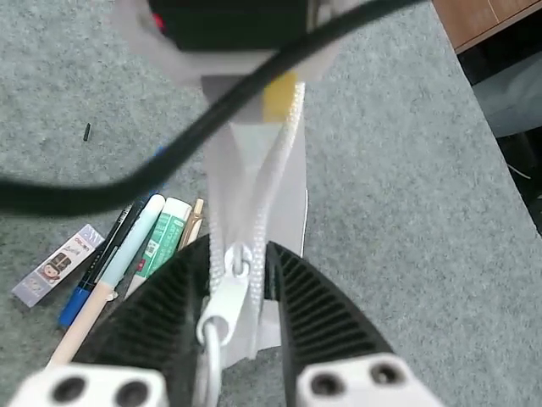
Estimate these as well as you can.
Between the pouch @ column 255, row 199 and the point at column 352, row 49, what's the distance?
30.0 centimetres
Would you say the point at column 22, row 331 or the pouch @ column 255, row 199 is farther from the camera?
the point at column 22, row 331
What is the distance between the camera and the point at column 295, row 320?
9.6 centimetres
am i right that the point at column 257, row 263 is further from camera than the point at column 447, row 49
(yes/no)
no
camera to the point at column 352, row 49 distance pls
37.1 centimetres
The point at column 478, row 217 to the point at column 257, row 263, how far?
36.9 centimetres
